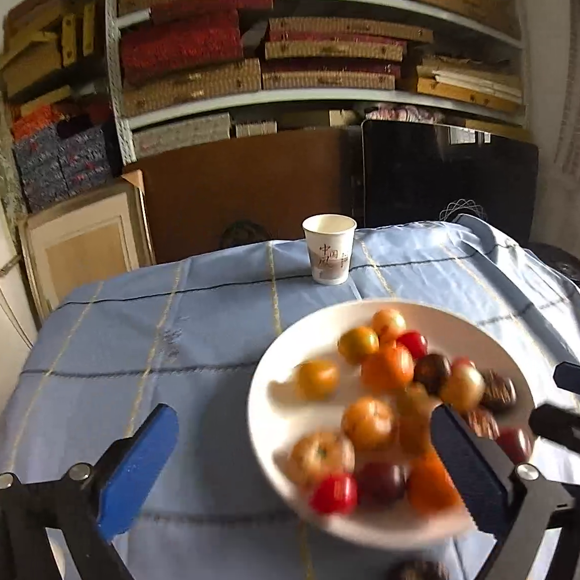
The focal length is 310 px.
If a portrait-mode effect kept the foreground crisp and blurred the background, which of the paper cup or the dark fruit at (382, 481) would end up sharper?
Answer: the dark fruit
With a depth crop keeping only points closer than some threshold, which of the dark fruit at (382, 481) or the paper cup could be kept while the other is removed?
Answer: the dark fruit
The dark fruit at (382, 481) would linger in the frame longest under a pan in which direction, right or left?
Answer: right
